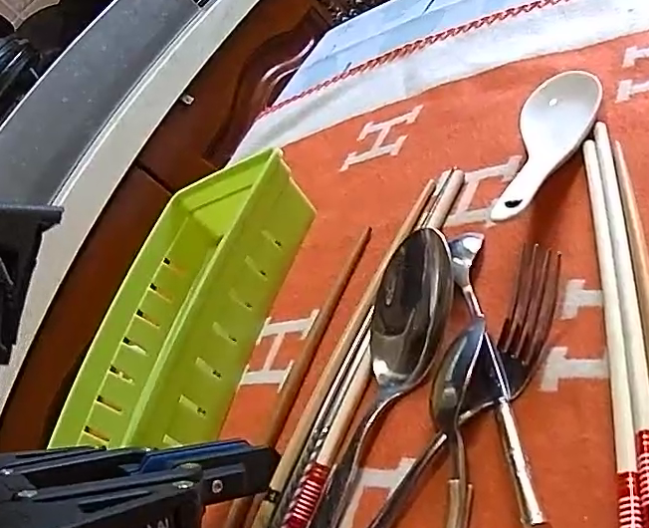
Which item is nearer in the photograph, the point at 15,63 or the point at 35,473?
the point at 35,473

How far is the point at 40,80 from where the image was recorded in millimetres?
548

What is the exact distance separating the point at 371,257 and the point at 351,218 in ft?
0.14

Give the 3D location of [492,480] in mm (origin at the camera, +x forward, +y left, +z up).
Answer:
(176, -51, -67)

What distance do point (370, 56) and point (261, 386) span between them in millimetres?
313

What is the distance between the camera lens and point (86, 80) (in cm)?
58.4

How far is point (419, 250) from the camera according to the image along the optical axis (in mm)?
232

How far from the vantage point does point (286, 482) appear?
23.3 cm

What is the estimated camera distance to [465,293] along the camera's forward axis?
0.758ft

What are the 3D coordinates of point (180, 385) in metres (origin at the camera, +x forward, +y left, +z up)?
(0.282, 0.070, -0.054)

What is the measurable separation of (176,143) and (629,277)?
51.4 cm

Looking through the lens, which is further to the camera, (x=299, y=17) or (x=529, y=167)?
(x=299, y=17)

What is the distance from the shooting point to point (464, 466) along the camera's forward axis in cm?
18.1

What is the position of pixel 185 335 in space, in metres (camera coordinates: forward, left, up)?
(0.286, 0.067, -0.031)

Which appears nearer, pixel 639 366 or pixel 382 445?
pixel 639 366

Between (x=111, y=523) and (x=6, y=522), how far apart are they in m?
0.03

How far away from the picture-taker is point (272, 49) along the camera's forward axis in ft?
2.38

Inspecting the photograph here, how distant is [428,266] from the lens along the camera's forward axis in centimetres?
22.5

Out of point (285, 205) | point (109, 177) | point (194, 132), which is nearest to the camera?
point (285, 205)

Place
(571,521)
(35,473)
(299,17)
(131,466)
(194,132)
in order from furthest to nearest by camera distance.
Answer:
(299,17), (194,132), (131,466), (35,473), (571,521)

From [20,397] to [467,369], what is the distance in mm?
404

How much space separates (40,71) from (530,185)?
679 millimetres

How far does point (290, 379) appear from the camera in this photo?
10.88 inches
